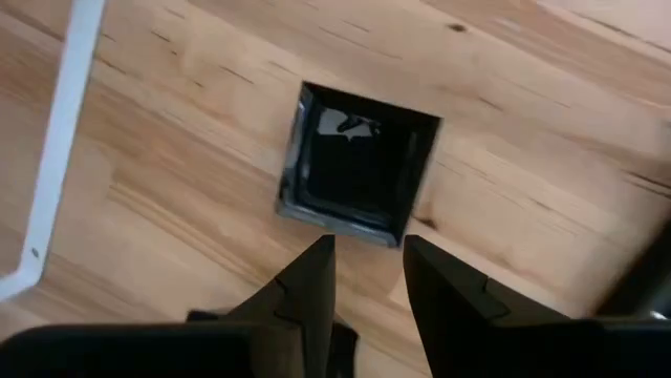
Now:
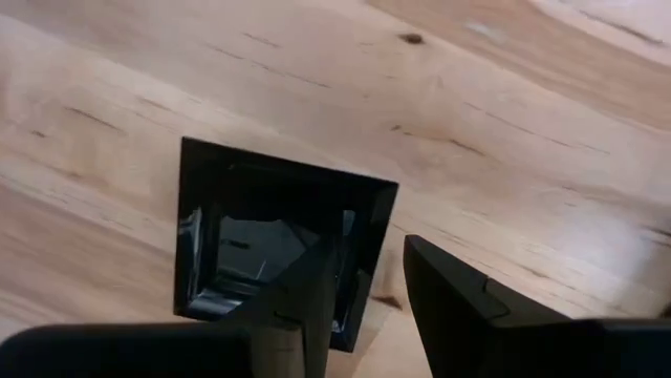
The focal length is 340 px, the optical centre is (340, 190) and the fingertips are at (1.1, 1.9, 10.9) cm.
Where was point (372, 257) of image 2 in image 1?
[415, 185]
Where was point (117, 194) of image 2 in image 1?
[243, 129]
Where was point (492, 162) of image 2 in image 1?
[511, 116]
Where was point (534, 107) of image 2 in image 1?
[543, 78]
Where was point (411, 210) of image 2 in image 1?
[451, 151]
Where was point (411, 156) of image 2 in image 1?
[453, 109]
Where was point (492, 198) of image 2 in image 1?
[510, 143]
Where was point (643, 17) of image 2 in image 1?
[616, 17]
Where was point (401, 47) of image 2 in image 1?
[449, 33]
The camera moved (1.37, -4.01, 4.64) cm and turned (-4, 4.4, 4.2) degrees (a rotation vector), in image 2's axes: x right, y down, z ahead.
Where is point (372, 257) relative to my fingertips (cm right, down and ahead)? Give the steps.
In image 1: (415, 185)
Lens distortion: small
Without the rotation = (415, 185) rotated by (4, -4.4, -4.2) degrees = (387, 157)
Parallax in y = 157 - 257 = -100 px
Pixels from centre = 157 - 190 = -33 px
Depth = (focal length · move down - pixels from centre · move ahead) / parallax = (340 · (-4.01) - (-33) · 4.64) / (-100) = (-1363.4 - (-153.12)) / (-100) = -1210.28 / (-100) = 12.1 cm
Right of the camera = (x - centre x) · depth / focal length = (372 - 340) · 12.1 / 340 = 1.1 cm
Down from the camera = (y - centre y) · depth / focal length = (257 - 190) · 12.1 / 340 = 2.4 cm
Offset = (right, down, depth) - fingertips = (1.1, 2.4, 12.1) - (1.1, 1.9, 10.9) = (0.0, 0.5, 1.2) cm
Between the fingers? maybe
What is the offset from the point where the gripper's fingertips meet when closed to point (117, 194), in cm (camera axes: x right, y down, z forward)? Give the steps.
In image 1: (243, 129)
Lens distortion: small
Without the rotation = (243, 129) rotated by (4, -4.4, -4.2) degrees = (207, 111)
Parallax in x = 207 - 117 = 90 px
Pixels from centre = 207 - 340 = -133 px
Depth = (focal length · move right - pixels from centre · move ahead) / parallax = (340 · 1.37 - (-133) · 4.64) / 90 = (465.8 - (-617.12)) / 90 = 1082.92 / 90 = 12.0 cm
Right of the camera = (x - centre x) · depth / focal length = (117 - 340) · 12.0 / 340 = -7.9 cm
Down from the camera = (y - centre y) · depth / focal length = (194 - 190) · 12.0 / 340 = 0.1 cm
Offset = (right, down, depth) - fingertips = (-7.9, 0.1, 12.0) - (1.1, 1.9, 10.9) = (-9.0, -1.8, 1.1) cm
Between the fingers? no
